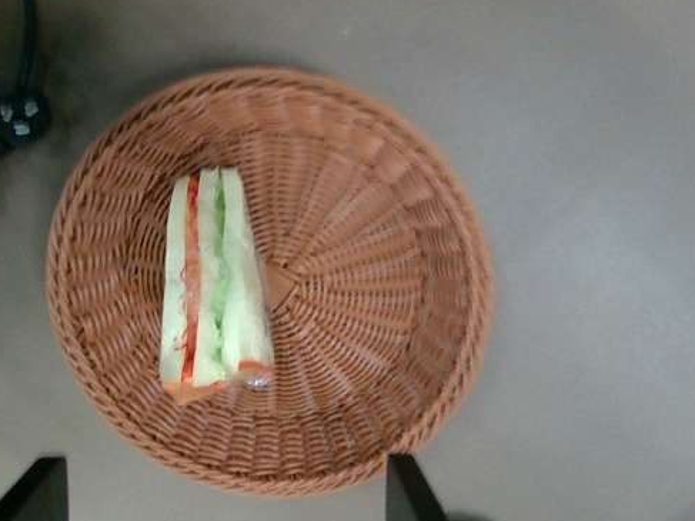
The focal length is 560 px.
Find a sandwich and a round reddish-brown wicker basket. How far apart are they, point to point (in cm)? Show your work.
Sandwich: at (211, 300), depth ≈ 31.8 cm
Round reddish-brown wicker basket: at (386, 263), depth ≈ 38.8 cm
Gap across the image ≈ 11.2 cm
Depth gap = 38.8 - 31.8 = 7.0 cm
Distance = √(gap across the image² + depth gap²) = √(11.2² + 7.0²) = 13.2 cm
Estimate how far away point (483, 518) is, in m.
0.44
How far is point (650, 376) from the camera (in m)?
0.40
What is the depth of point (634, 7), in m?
0.35
